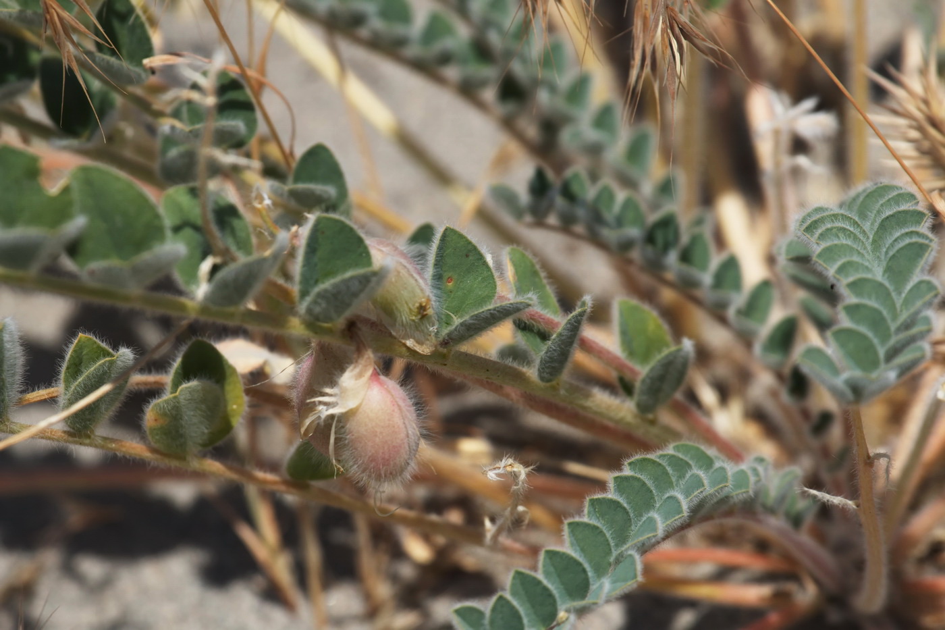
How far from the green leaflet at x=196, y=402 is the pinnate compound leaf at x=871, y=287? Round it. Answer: ~3 inches
